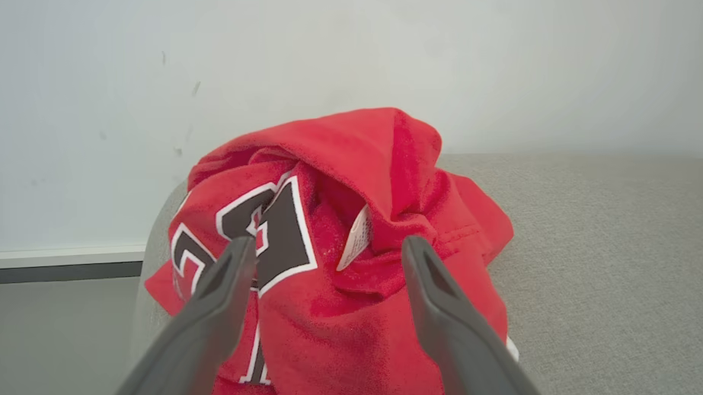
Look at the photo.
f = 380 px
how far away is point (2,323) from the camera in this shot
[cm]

49.1 centimetres

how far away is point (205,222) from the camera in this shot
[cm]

16.4 centimetres

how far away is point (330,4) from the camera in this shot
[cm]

43.5 centimetres

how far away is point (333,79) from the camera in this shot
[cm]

48.6 centimetres

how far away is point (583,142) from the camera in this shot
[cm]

60.4 centimetres

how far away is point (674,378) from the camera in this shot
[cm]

19.3 centimetres

